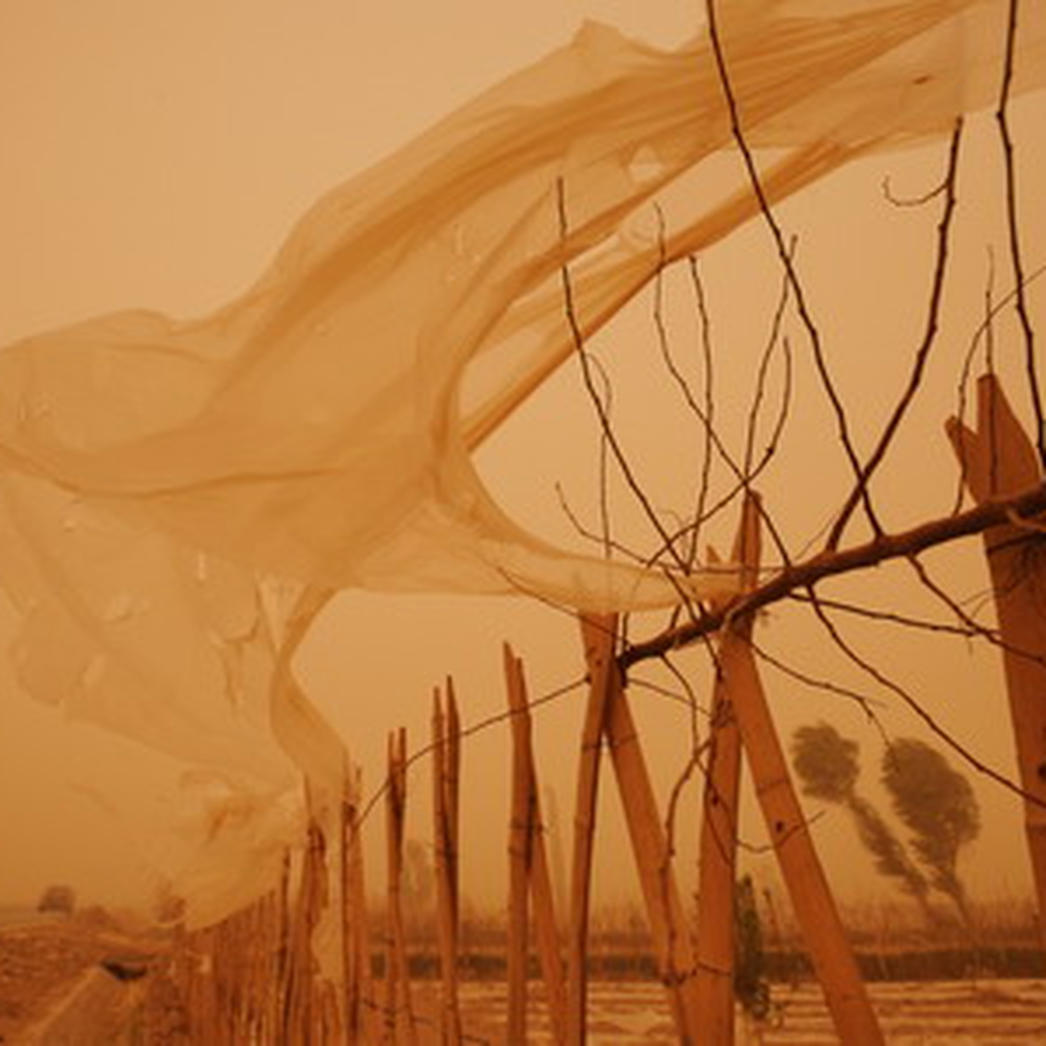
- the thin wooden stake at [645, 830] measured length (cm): 160.1
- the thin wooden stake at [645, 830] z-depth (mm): 3432
